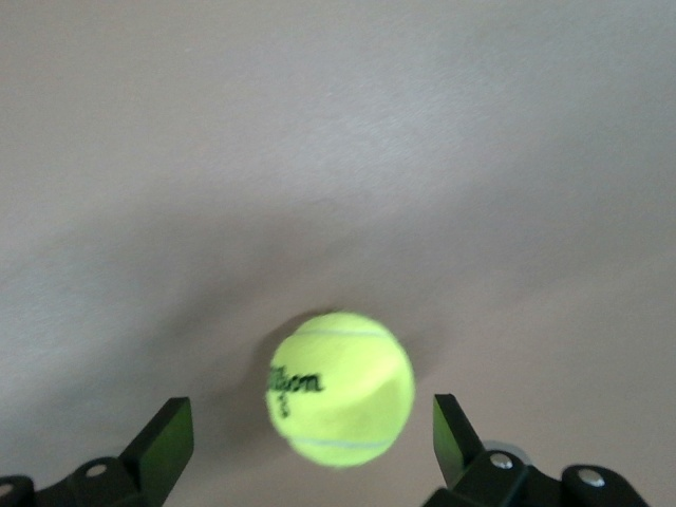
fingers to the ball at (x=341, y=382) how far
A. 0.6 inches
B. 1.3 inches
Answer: A
